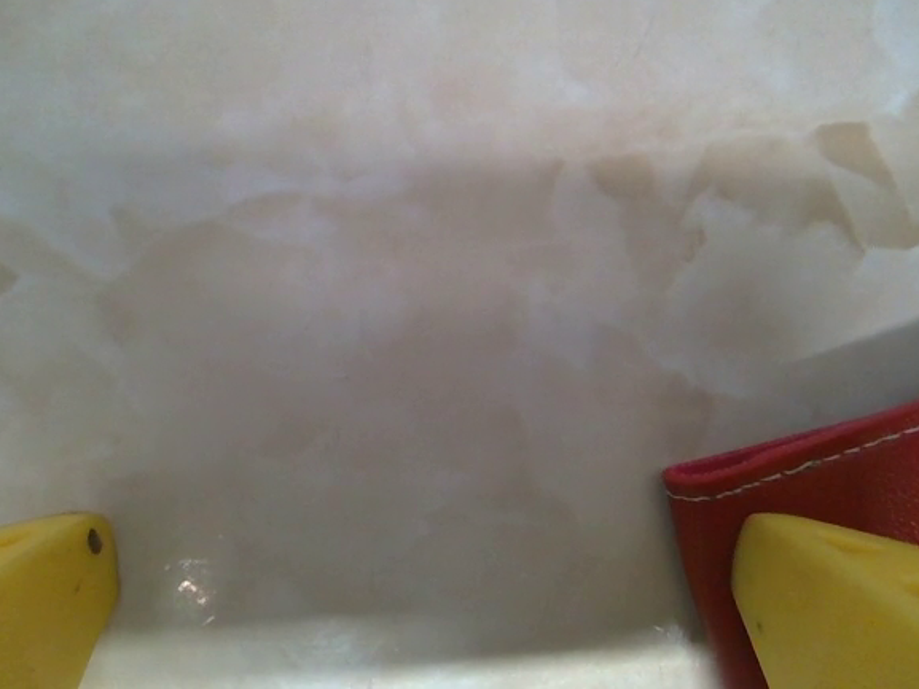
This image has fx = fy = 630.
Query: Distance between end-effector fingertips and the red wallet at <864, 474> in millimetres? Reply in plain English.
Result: That's about 67 mm.
